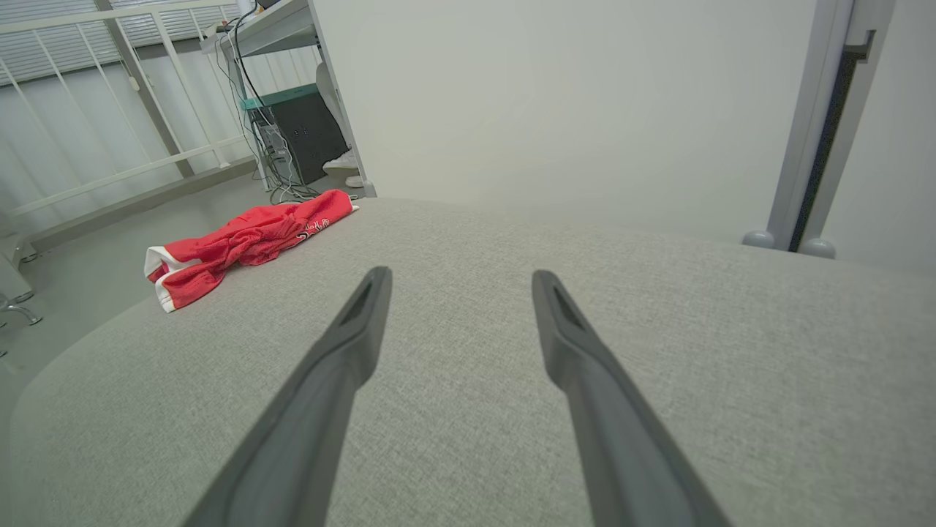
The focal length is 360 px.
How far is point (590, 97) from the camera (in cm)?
57.5
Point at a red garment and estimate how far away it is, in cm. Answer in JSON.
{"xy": [186, 266], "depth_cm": 39.4}
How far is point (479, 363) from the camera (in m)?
0.221
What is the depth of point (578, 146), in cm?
62.9
